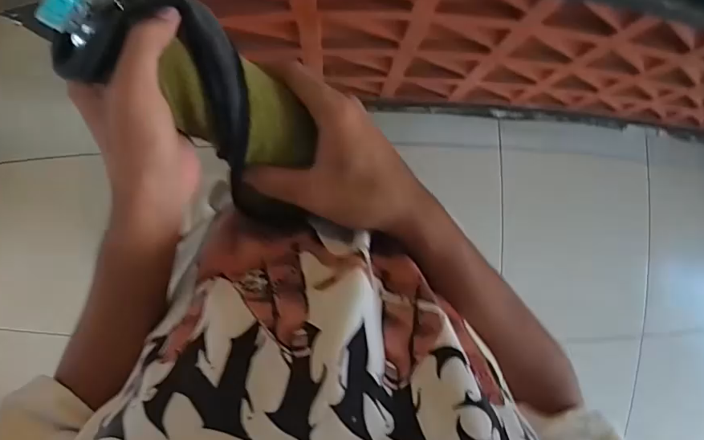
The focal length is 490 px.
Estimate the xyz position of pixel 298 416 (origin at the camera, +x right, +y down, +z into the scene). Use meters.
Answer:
(-0.021, 0.084, 0.199)

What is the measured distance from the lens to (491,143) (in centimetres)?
150.3

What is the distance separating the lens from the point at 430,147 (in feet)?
5.242

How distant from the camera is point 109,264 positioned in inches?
11.26

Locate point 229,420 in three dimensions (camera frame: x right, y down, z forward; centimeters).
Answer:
(-4.9, 8.5, 19.2)

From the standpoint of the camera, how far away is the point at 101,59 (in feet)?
0.772

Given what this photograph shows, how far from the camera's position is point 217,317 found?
25.5cm

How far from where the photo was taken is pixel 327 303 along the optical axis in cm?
26.4

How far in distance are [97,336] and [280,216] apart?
15.9 cm

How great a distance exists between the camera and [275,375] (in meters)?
0.216

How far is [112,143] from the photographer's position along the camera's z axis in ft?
0.836

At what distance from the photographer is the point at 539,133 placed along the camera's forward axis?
5.109 ft

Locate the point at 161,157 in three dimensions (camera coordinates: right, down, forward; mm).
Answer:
(-107, -37, 263)
